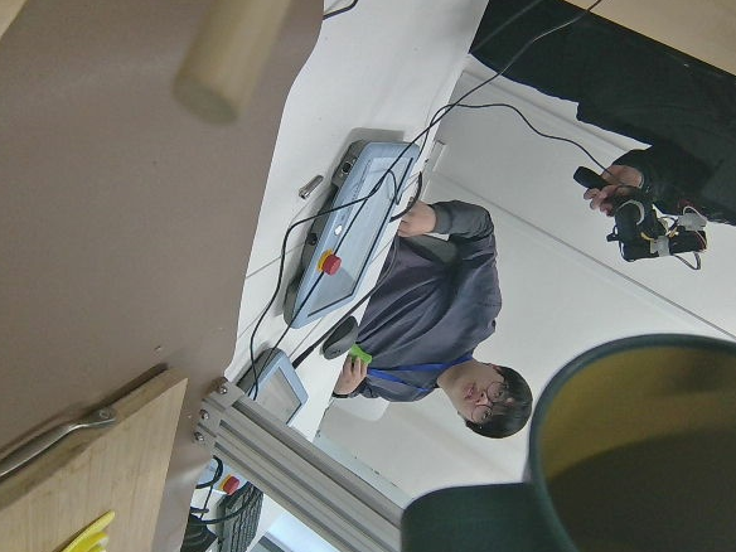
The spot at pixel (430, 3) has a depth from the camera of 75.9 centimetres.
The camera depth at the spot at pixel (345, 330) is 120.2 centimetres.
Seen from the camera, the spot at pixel (584, 111) lies at a depth of 121.6 centimetres.
The spot at pixel (144, 524) has a depth from the camera of 51.7 centimetres.
The range from the camera to the spot at pixel (425, 306) is 155.0 centimetres.
Measured from the camera, the farther of the spot at pixel (148, 507) and the spot at pixel (662, 105) is the spot at pixel (662, 105).
